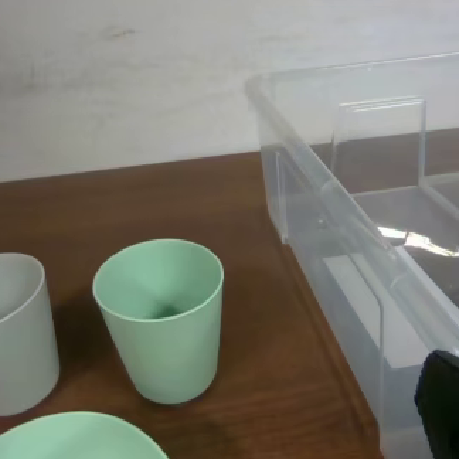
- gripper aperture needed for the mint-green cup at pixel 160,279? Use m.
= 0.065
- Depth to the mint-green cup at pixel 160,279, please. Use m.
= 0.315
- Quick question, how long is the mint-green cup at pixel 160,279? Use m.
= 0.101
